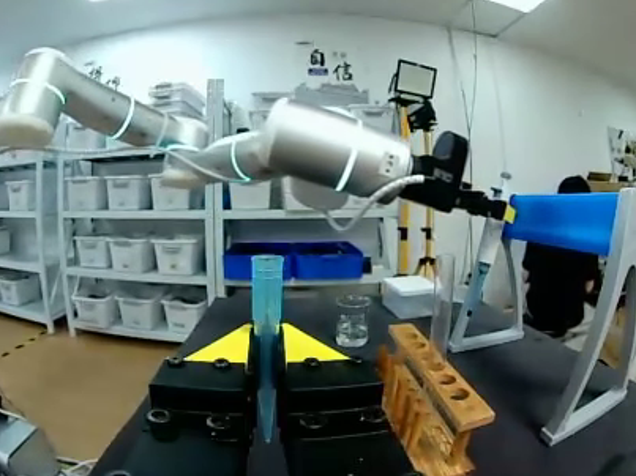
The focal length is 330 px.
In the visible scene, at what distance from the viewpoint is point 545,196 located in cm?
38.7

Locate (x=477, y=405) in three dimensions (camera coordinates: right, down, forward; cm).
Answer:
(14.6, 15.0, 24.5)

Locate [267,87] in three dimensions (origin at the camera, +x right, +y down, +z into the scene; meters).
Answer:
(-0.376, -1.186, 2.414)

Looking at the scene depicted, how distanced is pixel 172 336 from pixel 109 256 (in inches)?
28.34

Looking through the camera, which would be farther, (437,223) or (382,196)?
(437,223)

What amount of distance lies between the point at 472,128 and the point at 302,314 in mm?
2588

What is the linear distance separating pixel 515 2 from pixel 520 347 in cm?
278.2

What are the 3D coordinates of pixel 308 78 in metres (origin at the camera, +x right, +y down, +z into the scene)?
(-0.048, -1.268, 2.438)

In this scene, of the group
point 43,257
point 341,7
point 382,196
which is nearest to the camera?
point 382,196

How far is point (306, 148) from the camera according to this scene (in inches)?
15.30

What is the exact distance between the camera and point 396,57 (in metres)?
2.49

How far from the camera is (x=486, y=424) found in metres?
0.32

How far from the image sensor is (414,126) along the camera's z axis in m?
2.27

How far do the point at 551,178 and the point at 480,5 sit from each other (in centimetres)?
179.2

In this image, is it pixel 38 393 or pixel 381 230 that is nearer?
pixel 38 393

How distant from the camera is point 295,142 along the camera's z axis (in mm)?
386

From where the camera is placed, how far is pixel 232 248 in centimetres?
232.3

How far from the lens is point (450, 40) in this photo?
2516 millimetres

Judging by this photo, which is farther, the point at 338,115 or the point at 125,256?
the point at 125,256

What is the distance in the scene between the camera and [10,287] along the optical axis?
1.90 meters

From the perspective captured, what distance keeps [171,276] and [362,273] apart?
119.6 centimetres

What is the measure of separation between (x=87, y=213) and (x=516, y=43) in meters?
4.20

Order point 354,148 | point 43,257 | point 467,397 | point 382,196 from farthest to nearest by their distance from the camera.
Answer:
point 43,257 → point 382,196 → point 354,148 → point 467,397
